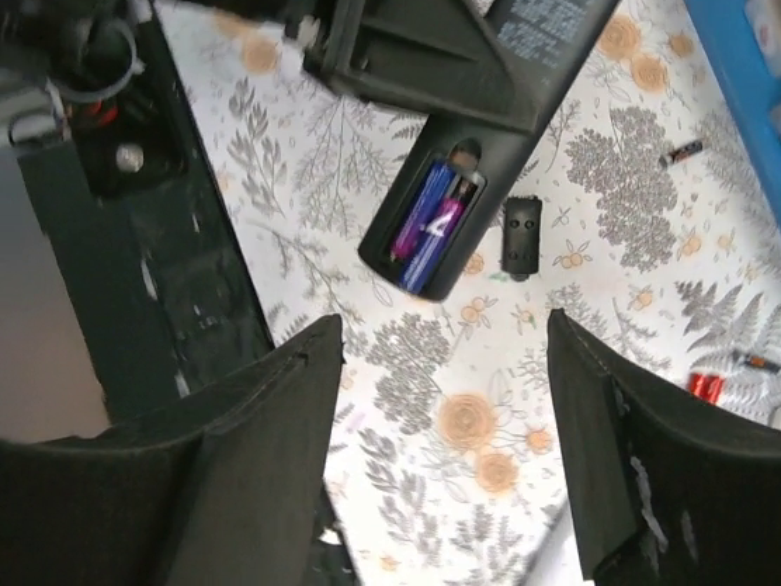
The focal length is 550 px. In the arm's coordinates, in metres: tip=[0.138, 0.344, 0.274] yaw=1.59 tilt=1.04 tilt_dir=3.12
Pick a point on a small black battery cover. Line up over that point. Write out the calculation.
Small black battery cover: pixel (521, 235)
Going straight down, the gripper lands at: (423, 338)
Offset right in the picture ≈ 0.072 m
Offset up in the picture ≈ 0.077 m
Picture right, in the arm's axes = (cos(yaw), sin(yaw)) = (cos(1.59), sin(1.59)) = (-0.019, 1.000)
Picture up, in the arm's axes = (-sin(yaw), cos(yaw)) = (-1.000, -0.019)
Move = offset right * picture right + offset up * picture up = 0.072 * (-0.019, 1.000) + 0.077 * (-1.000, -0.019) = (-0.078, 0.071) m
Goal = tip + move = (0.138, 0.344) + (-0.078, 0.071) = (0.060, 0.415) m
Length of the move = sqrt((-0.078)^2 + 0.071^2) = 0.105 m
Lined up before moving (within 0.02 m)? 0.105 >= 0.02, so no
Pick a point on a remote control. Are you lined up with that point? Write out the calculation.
Remote control: pixel (520, 66)
Going straight down, the gripper lands at: (423, 338)
Offset right in the picture ≈ 0.034 m
Offset up in the picture ≈ 0.107 m
Picture right, in the arm's axes = (cos(yaw), sin(yaw)) = (cos(1.59), sin(1.59)) = (-0.019, 1.000)
Picture up, in the arm's axes = (-sin(yaw), cos(yaw)) = (-1.000, -0.019)
Move = offset right * picture right + offset up * picture up = 0.034 * (-0.019, 1.000) + 0.107 * (-1.000, -0.019) = (-0.108, 0.032) m
Goal = tip + move = (0.138, 0.344) + (-0.108, 0.032) = (0.030, 0.376) m
Length of the move = sqrt((-0.108)^2 + 0.032^2) = 0.113 m
Lined up (within 0.02 m)? 0.113 >= 0.02, so no
